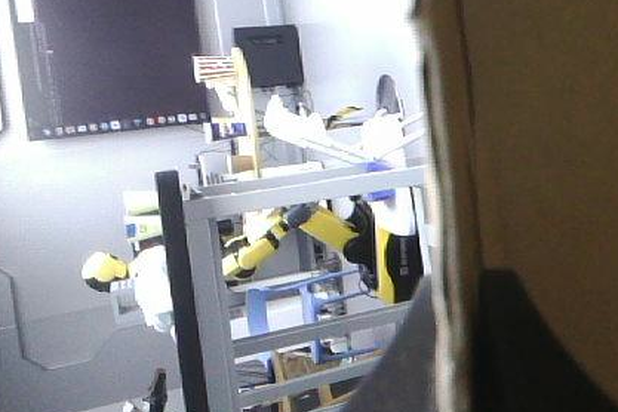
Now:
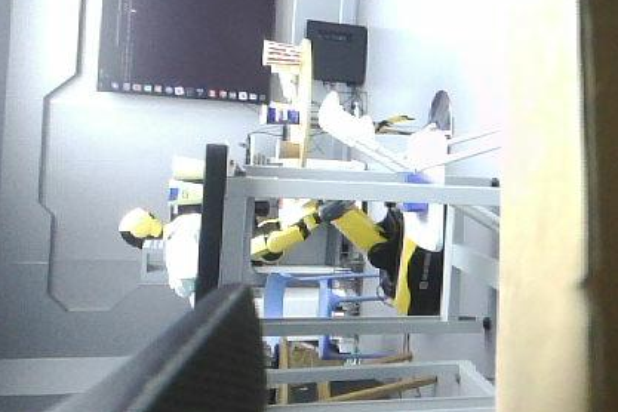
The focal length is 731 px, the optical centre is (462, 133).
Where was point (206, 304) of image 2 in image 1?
on the gripper
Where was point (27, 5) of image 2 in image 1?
out of view
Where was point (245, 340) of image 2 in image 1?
on the gripper
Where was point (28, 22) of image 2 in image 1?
out of view
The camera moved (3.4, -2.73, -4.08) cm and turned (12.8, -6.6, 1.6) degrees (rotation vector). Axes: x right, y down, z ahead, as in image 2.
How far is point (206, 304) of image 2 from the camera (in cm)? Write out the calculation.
Same point in image 1: it moves with the camera, so can't triangulate
Depth ≈ 10.7 cm
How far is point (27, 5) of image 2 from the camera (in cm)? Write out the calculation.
Same point in image 1: out of view, so can't triangulate
Depth ≈ 376.5 cm
